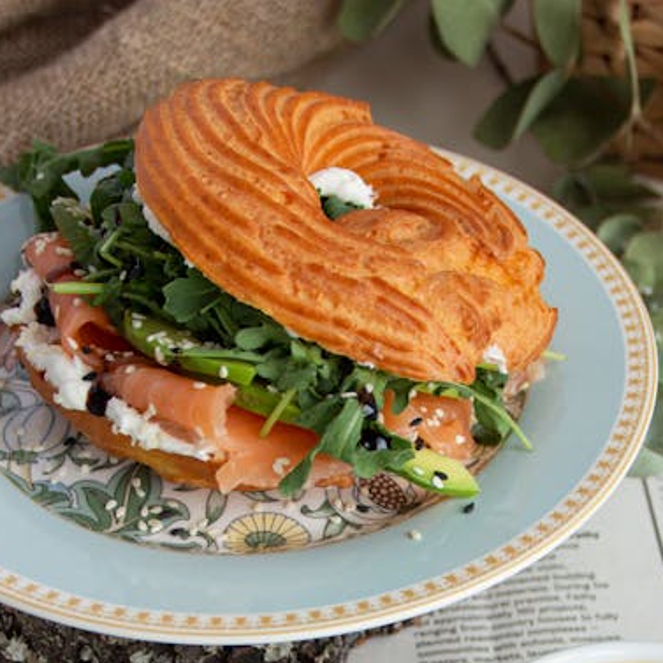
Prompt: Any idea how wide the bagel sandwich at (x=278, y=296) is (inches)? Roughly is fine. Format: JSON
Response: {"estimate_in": 5}

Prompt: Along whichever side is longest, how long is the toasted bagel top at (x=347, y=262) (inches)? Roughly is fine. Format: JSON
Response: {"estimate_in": 4}

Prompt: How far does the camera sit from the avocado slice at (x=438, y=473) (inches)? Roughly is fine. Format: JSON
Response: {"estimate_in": 22}

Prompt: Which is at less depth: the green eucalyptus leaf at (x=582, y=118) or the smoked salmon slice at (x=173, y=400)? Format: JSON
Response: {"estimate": "smoked salmon slice"}

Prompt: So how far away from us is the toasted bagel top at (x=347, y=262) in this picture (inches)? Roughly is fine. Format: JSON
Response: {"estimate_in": 21}

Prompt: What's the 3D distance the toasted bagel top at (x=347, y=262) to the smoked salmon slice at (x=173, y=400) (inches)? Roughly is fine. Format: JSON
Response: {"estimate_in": 2}

